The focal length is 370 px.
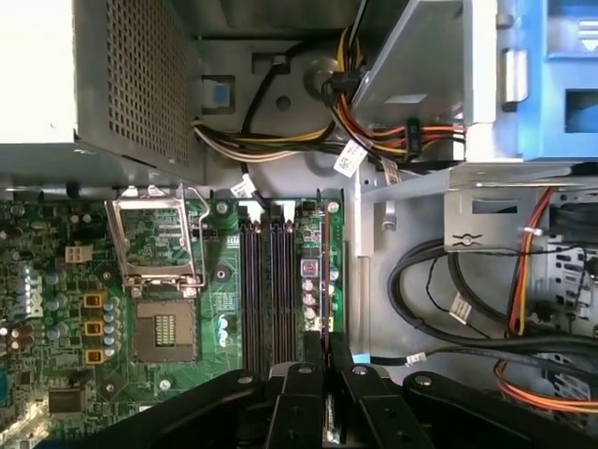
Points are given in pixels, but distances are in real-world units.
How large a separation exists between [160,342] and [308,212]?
5.13 inches

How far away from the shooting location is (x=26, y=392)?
0.24 metres

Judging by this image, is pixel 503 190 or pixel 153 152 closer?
pixel 153 152

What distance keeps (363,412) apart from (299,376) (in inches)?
1.13

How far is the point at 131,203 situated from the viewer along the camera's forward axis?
21.6 cm

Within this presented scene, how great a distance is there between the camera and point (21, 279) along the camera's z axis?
23.9 centimetres

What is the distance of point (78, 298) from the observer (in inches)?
9.46

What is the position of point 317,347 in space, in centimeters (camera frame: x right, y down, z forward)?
(0.7, 4.7, 14.5)

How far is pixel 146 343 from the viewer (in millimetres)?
241

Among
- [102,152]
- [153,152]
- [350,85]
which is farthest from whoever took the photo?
[350,85]

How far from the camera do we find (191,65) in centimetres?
22.0

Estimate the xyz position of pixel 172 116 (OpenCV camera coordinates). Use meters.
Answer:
(-0.064, -0.056, 0.184)

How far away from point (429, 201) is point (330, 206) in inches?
2.87

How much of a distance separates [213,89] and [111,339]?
17.8cm

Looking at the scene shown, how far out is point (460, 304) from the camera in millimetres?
256

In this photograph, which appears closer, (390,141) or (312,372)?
(312,372)

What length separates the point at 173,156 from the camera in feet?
0.60

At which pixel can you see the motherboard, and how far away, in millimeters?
(56, 309), 240 millimeters
